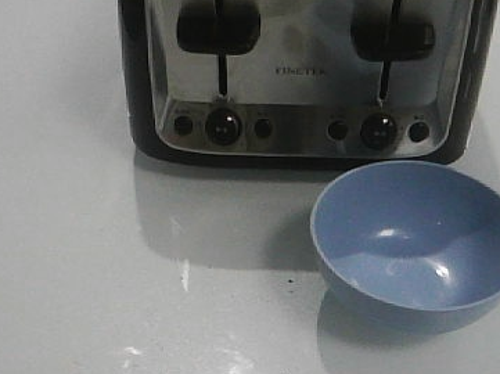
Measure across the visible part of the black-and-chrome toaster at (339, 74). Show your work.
Real size ≈ 25.2 cm
Edge pixels: (125, 74), (481, 74)
Apparent size = 481 - 125 = 356 px
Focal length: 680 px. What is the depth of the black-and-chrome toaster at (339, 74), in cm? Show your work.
Distance = focal length * real size / apparent size = 680 * 25.2 / 356 = 48.1 cm
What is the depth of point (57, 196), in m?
0.527
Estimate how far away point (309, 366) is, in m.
0.423
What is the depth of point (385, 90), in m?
0.488
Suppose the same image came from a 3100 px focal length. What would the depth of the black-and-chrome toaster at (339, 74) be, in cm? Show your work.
Distance = focal length * real size / apparent size = 3100 * 25.2 / 356 = 219.4 cm
